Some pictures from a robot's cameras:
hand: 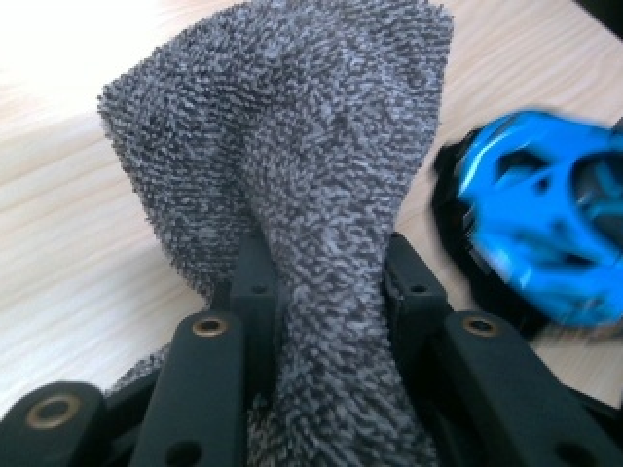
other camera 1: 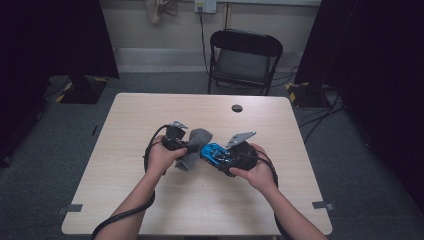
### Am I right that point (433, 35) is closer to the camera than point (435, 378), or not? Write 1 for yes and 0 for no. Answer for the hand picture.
0

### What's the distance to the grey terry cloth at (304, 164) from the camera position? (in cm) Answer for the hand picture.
8.3 cm

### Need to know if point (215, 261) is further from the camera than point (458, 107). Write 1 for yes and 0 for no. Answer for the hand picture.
0

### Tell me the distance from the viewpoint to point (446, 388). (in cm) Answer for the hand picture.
6.6 cm

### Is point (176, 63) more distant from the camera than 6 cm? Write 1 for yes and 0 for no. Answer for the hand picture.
1

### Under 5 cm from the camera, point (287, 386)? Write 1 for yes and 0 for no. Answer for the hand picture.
0

